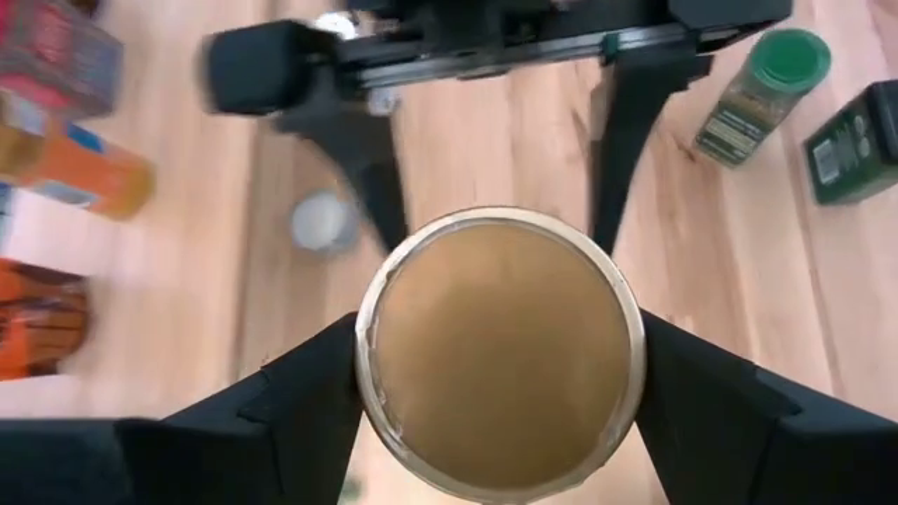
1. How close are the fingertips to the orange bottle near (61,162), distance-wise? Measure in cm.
27.7 cm
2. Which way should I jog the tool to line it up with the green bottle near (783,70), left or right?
right
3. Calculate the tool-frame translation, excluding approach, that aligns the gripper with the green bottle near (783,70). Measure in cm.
19.4 cm right, 6.9 cm up
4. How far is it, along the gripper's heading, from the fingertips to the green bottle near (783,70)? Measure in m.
0.205 m
